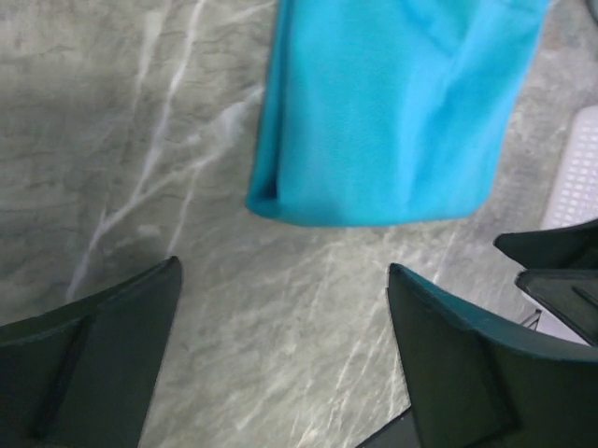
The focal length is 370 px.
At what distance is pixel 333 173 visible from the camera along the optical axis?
0.169 metres

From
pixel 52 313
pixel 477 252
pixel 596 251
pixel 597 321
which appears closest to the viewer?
pixel 52 313

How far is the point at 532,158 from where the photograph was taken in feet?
1.394

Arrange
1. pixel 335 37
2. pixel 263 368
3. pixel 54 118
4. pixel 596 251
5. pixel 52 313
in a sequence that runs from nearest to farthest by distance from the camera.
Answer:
pixel 52 313, pixel 54 118, pixel 335 37, pixel 263 368, pixel 596 251

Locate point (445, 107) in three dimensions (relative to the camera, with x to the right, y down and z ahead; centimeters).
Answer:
(9.4, -7.6, 23.2)

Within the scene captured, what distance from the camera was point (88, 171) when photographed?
12.3cm

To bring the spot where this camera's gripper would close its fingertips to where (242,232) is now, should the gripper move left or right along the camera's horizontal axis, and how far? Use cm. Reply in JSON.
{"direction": "left", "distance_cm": 2.0}

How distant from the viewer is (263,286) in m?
0.193

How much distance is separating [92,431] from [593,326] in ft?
1.019

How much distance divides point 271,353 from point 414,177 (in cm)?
13.3

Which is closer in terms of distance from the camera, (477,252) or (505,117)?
(505,117)

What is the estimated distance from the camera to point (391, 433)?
369mm

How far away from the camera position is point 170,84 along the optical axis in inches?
5.22

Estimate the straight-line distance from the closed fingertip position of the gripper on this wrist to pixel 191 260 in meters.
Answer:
0.042

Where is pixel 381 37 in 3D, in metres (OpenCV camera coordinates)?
(0.040, -0.090, 0.174)

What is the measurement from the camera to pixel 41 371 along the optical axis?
68mm

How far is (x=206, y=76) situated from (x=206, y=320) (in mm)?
109

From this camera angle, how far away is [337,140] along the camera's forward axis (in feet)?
0.546

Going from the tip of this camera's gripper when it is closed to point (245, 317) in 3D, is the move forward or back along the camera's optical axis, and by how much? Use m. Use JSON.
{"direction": "forward", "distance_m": 0.041}

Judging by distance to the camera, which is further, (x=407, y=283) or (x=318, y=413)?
(x=318, y=413)

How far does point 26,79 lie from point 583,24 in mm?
540

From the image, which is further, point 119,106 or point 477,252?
point 477,252

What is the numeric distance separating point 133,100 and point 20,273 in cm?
6.8

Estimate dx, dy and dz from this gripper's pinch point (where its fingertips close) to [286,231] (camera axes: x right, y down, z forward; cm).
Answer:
(0.0, -1.5, 4.3)

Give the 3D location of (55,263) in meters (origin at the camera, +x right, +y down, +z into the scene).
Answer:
(-0.083, 0.013, 0.124)

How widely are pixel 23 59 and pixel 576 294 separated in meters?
0.328

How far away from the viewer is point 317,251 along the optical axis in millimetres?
213
